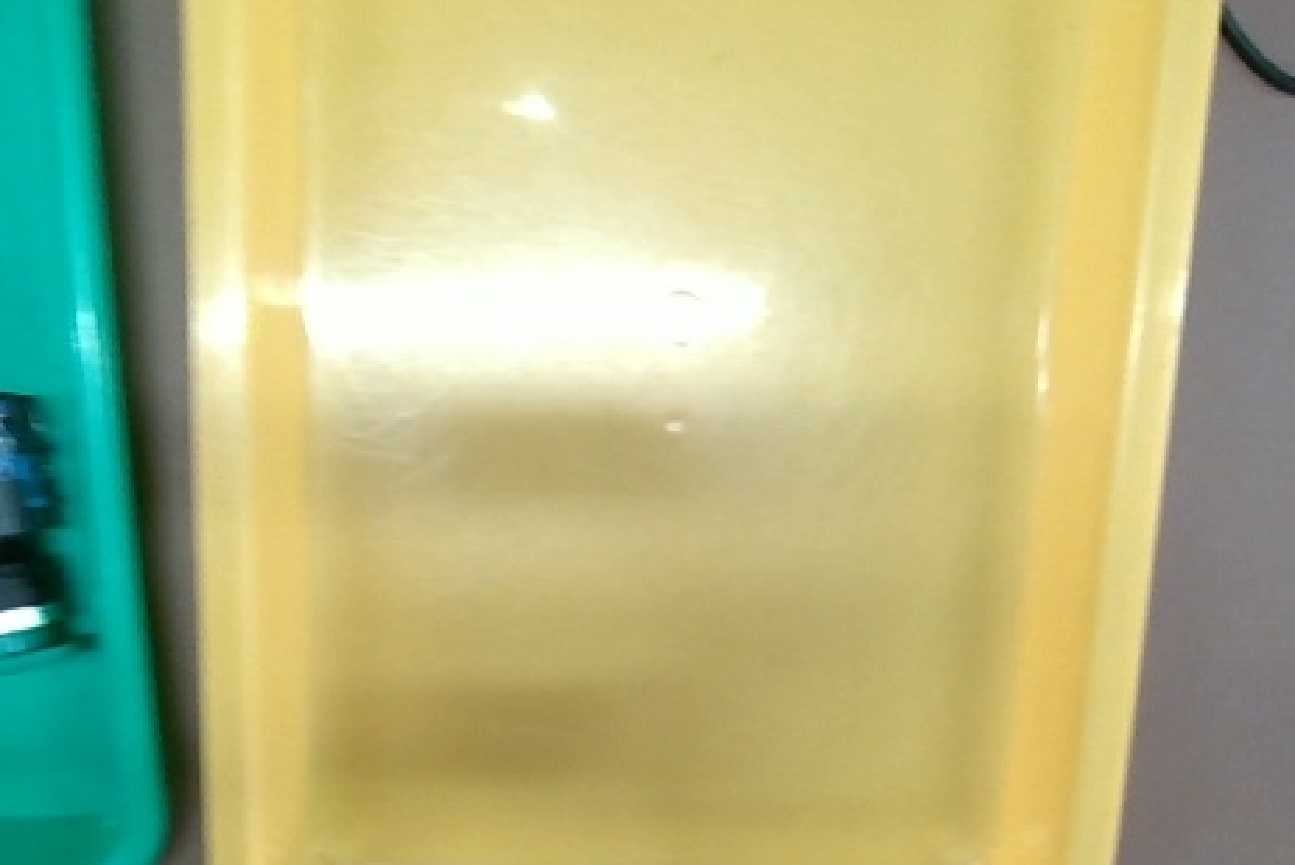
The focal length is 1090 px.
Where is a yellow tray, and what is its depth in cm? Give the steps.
Position in the image: (689, 267)
Edge pixels: (197, 440), (1164, 440)
Apparent size = 1164 - 197 = 967 px
Physical size ≈ 26.4 cm
Depth = focal length * physical size / apparent size = 1090 * 26.4 / 967 = 29.8 cm
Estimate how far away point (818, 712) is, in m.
0.335
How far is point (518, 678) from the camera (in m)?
0.331
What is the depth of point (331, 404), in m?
0.315
